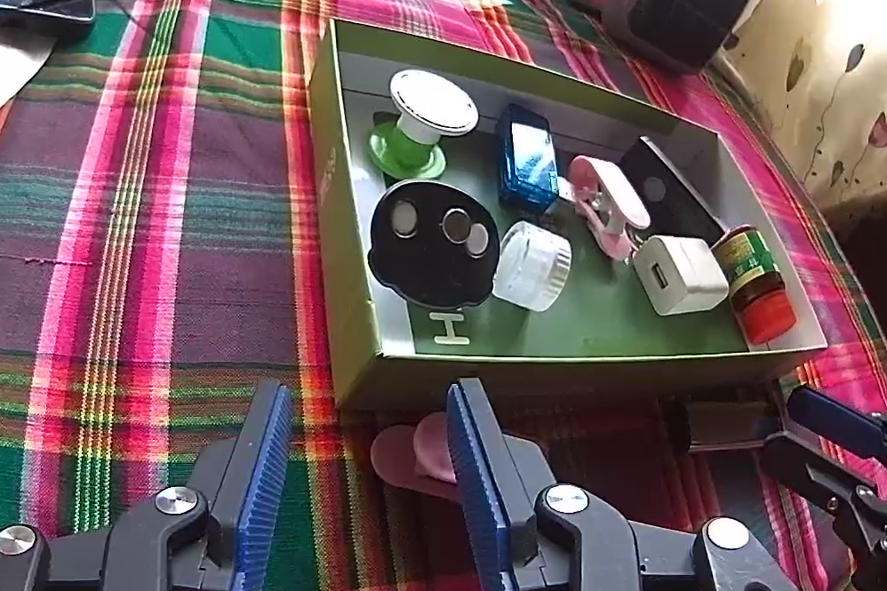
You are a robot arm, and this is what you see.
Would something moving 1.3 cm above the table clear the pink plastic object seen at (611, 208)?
no

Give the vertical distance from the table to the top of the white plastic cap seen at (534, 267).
3.0 cm

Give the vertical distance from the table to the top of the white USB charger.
2.4 cm

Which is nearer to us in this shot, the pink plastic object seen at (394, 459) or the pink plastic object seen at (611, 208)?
the pink plastic object seen at (394, 459)

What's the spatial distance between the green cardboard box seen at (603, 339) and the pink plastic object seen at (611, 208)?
6.2 cm

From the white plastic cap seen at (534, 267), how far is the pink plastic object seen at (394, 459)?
7.8 cm

